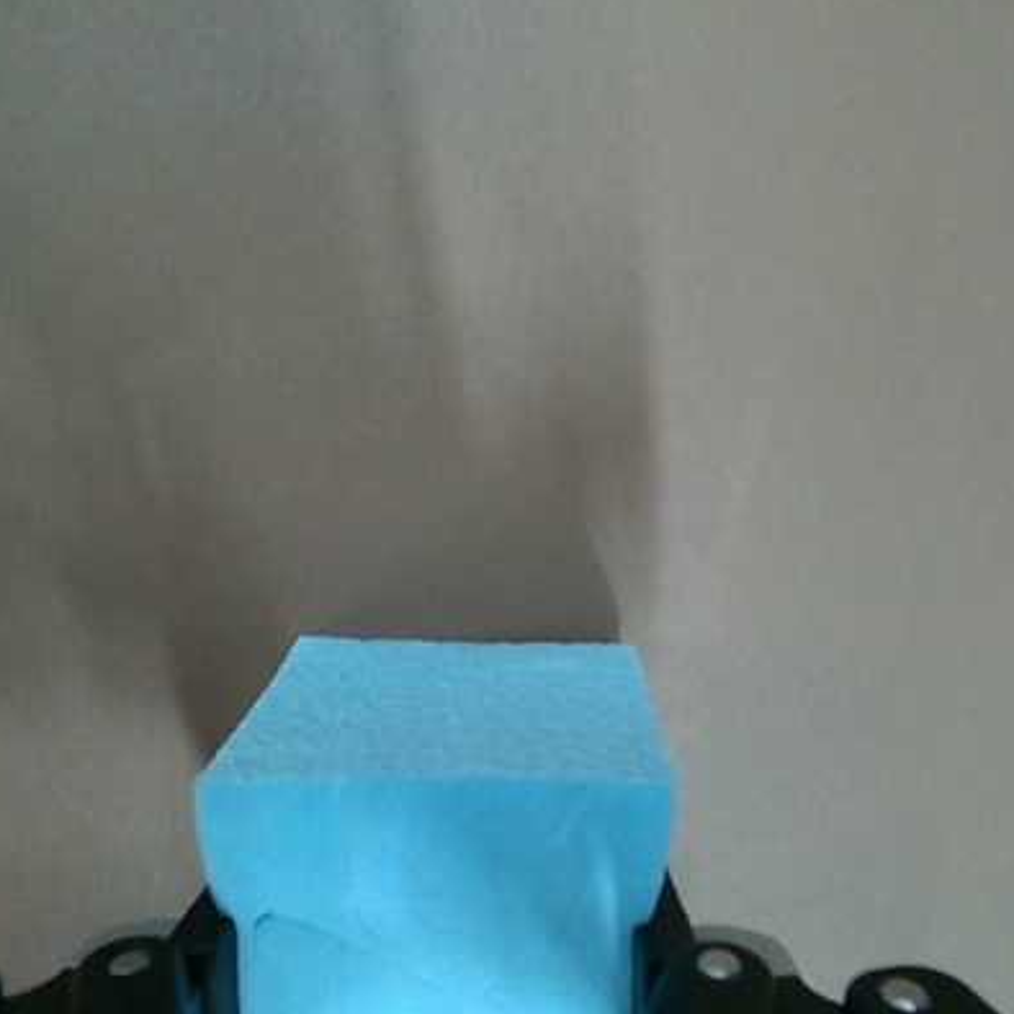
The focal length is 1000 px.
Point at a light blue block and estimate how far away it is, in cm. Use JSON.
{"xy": [433, 819], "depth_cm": 12.1}
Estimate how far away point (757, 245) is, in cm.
16.3
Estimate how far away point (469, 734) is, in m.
0.133
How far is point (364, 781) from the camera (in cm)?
12.0
